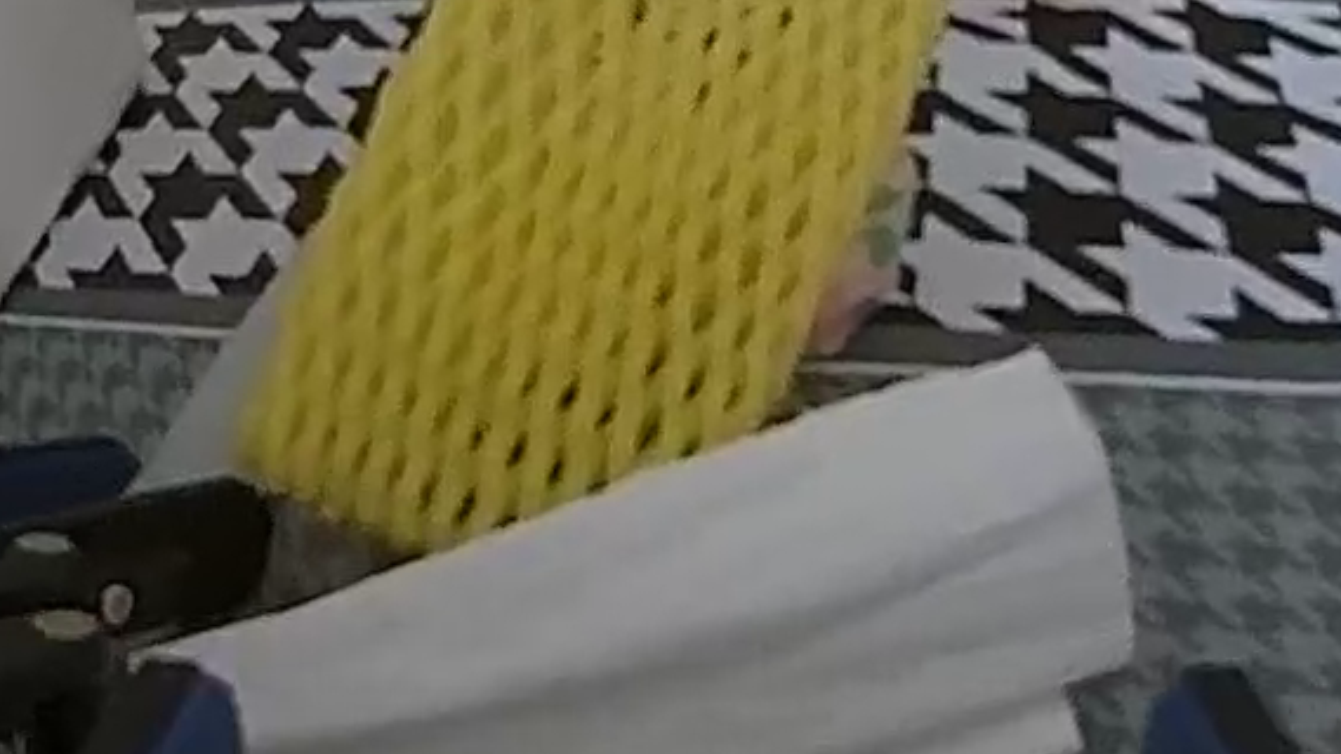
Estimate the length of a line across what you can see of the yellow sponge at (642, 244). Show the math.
Real span ≈ 6.8 cm
Endpoints: (374, 121), (806, 319)
Apparent span = √((806 - 374)² + (319 - 121)²) = 475 px
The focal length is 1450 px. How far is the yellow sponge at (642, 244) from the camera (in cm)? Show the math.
Depth = focal length · real span / apparent span = 1450 · 6.8 / 475 = 20.8 cm
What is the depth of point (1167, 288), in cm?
23.7
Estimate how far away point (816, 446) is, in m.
0.17
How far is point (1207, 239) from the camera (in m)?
0.24
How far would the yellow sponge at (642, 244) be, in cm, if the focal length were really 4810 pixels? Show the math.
Depth = focal length · real span / apparent span = 4810 · 6.8 / 475 = 68.9 cm
